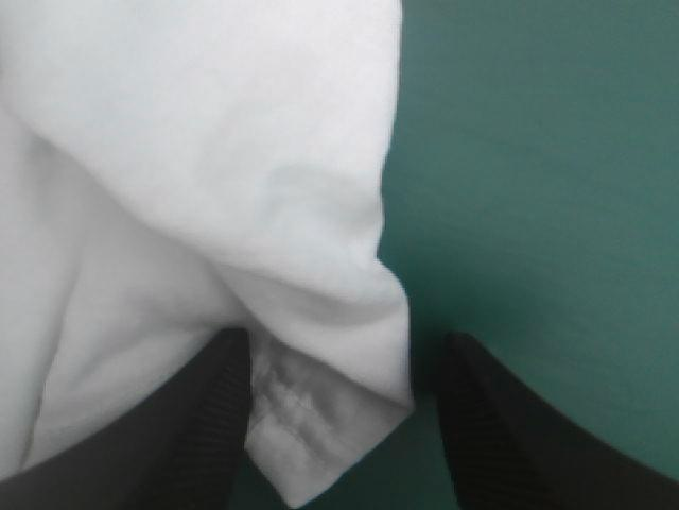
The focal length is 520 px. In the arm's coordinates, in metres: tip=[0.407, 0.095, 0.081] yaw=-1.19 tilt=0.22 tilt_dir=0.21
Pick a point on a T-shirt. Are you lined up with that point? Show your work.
T-shirt: pixel (319, 426)
Where the gripper would land: (344, 368)
Gap right in the image ≈ -0.006 m
Gap up in the image ≈ -0.014 m
Image right, in the arm's axes = (cos(yaw), sin(yaw)) = (cos(-1.19), sin(-1.19)) = (0.372, -0.928)
Image up, in the arm's axes = (-sin(yaw), cos(yaw)) = (0.928, 0.372)
Move = gap right × image right + gap up × image up = -0.006 × (0.372, -0.928) + (-0.014) × (0.928, 0.372) = (-0.015, 0.000) m
Target = tip + move = (0.407, 0.095) + (-0.015, 0.000) = (0.392, 0.095) m
Distance to move = √((-0.015)² + 0.000²) = 0.015 m
Lined up (within 0.02 m)? 0.015 < 0.02, so yes
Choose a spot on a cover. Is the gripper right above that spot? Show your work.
Cover: pixel (255, 138)
Where the gripper would land: (344, 368)
Gap right in the image ≈ -0.020 m
Gap up in the image ≈ 0.052 m
Image right, in the arm's axes = (cos(yaw), sin(yaw)) = (cos(-1.19), sin(-1.19)) = (0.372, -0.928)
Image up, in the arm's axes = (-sin(yaw), cos(yaw)) = (0.928, 0.372)
Move = gap right × image right + gap up × image up = -0.020 × (0.372, -0.928) + 0.052 × (0.928, 0.372) = (0.041, 0.038) m
Target = tip + move = (0.407, 0.095) + (0.041, 0.038) = (0.448, 0.133) m
Distance to move = √(0.041² + 0.038²) = 0.056 m
Lined up (within 0.02 m)? 0.056 ≥ 0.02, so no
